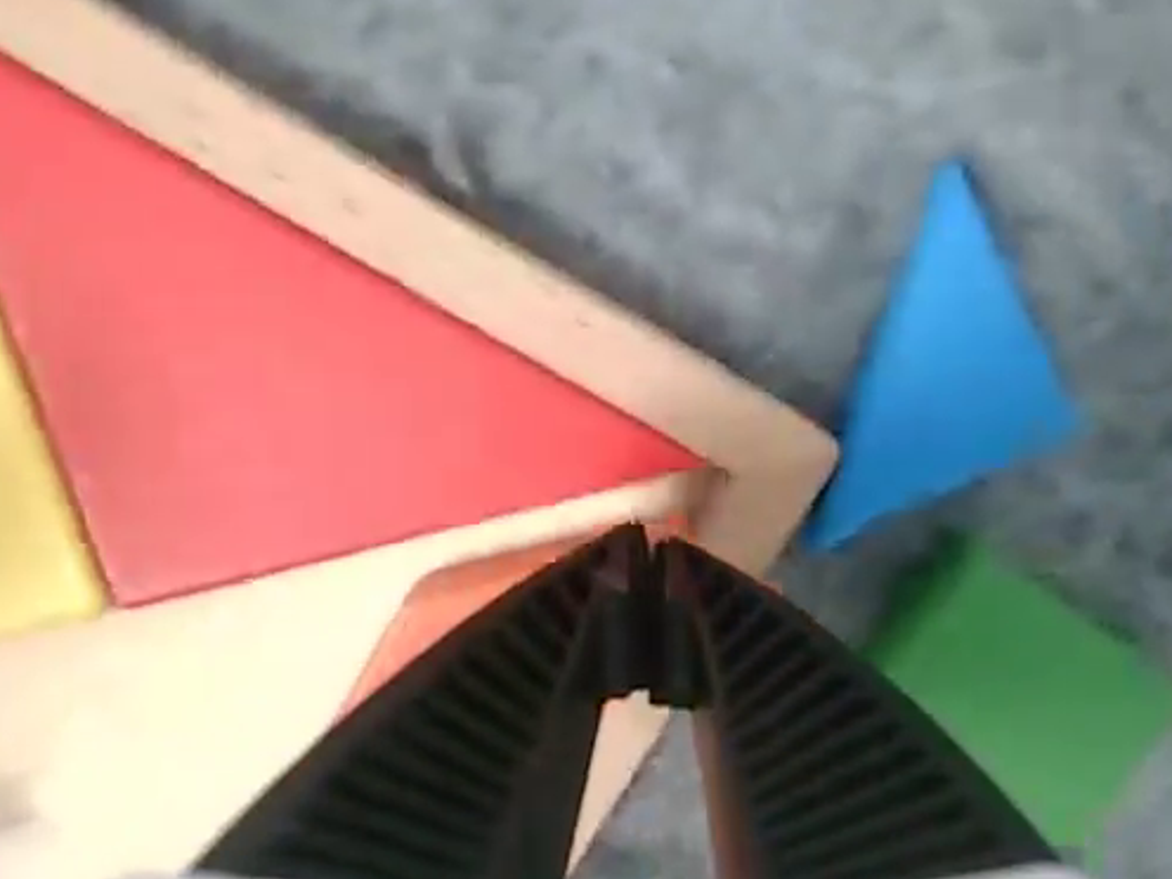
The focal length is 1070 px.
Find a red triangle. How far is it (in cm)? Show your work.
Location: (258, 405)
Edge pixels: (120, 603), (325, 246)
Size in the image = sqrt((325 - 120)**2 + (603 - 246)**2) = 412 px
Real size ~ 4.8 cm
Depth = focal length * real size / size in the image = 1070 * 4.8 / 412 = 12.5 cm
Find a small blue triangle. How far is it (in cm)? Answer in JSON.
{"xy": [960, 393], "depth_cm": 12.2}
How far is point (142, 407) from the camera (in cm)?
11.9
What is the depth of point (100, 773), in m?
0.137
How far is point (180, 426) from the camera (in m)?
0.119
